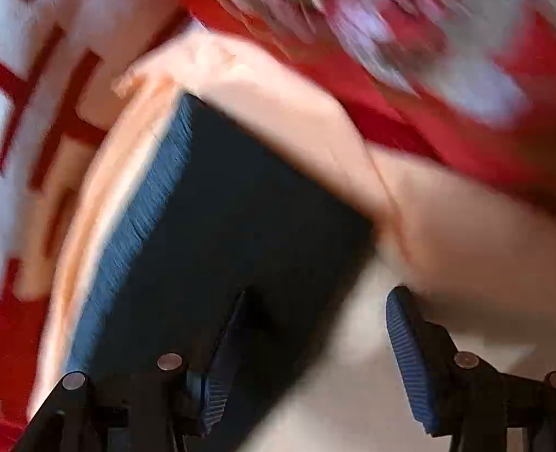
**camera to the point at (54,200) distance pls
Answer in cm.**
About 25.8 centimeters.

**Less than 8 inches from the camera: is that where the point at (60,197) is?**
Nope.

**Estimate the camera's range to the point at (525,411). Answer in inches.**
Approximately 2.3 inches.

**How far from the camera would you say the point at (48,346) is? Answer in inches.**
12.3 inches or so.

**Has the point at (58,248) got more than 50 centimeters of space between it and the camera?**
Nope.

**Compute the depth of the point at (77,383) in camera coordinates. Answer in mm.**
Maybe 73 millimeters.

